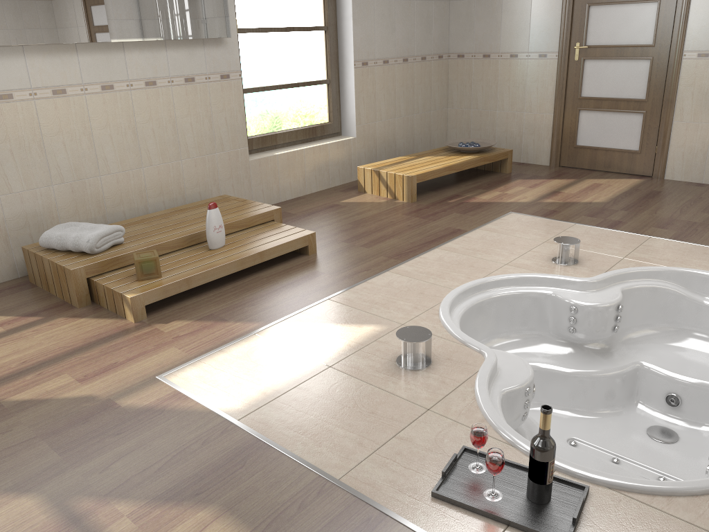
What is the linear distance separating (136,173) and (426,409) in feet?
9.08

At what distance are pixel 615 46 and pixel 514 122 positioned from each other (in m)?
1.17

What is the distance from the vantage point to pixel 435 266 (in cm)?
362

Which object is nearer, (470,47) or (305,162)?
(305,162)

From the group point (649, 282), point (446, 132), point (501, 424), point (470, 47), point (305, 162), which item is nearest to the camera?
point (501, 424)

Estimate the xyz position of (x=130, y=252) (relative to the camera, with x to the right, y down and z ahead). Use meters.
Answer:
(-1.23, -0.07, 3.38)

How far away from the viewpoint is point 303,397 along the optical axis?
2.36 m

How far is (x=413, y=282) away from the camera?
11.2ft

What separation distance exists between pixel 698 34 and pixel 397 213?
2.86m

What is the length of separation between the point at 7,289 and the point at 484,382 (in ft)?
9.00

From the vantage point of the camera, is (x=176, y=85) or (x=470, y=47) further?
(x=470, y=47)

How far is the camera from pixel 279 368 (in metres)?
2.58

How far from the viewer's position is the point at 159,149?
4195 millimetres

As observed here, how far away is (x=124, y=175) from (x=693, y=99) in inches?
178

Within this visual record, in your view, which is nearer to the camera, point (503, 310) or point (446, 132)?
point (503, 310)

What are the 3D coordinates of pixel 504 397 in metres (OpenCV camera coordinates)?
(0.60, 0.53, 2.45)

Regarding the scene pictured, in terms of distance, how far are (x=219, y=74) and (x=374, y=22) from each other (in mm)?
1802

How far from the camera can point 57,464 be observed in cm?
204

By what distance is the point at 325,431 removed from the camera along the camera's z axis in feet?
7.08

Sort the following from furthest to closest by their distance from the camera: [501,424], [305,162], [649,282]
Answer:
[305,162], [649,282], [501,424]

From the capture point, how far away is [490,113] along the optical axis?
636 cm

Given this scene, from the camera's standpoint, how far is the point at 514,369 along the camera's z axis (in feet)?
8.51

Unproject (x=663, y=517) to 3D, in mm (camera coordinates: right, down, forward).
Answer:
(871, 707, 1730)
